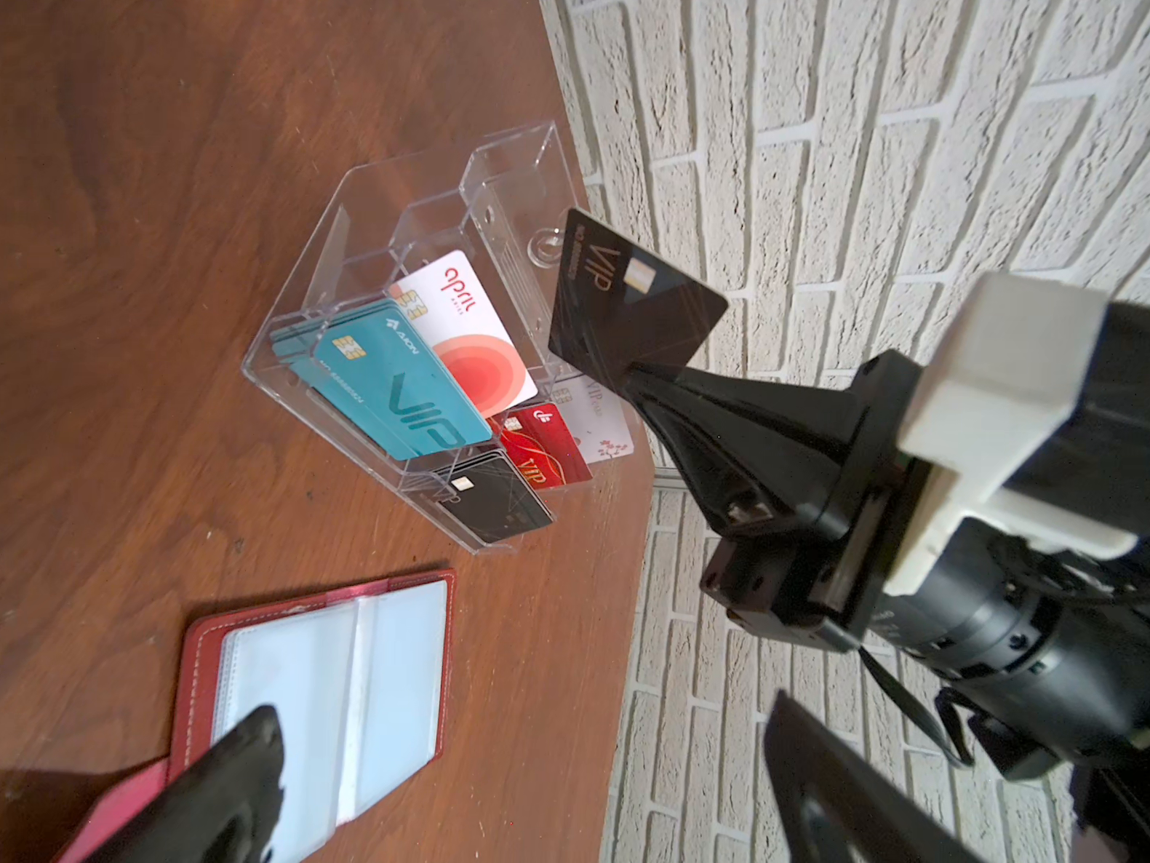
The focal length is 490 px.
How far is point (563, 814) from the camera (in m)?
0.534
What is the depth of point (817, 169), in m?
0.453
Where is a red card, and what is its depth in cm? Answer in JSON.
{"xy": [532, 431], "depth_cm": 26.7}
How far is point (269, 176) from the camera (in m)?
0.183
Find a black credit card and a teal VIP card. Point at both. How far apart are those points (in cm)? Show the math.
Black credit card: pixel (633, 312), depth ≈ 17.1 cm
Teal VIP card: pixel (381, 376), depth ≈ 18.4 cm
Offset in the image plane ≈ 9.4 cm
Depth offset = 18.4 - 17.1 = 1.3 cm
Total distance = √(offset in the image plane² + depth offset²) = √(9.4² + 1.3²) = 9.5 cm
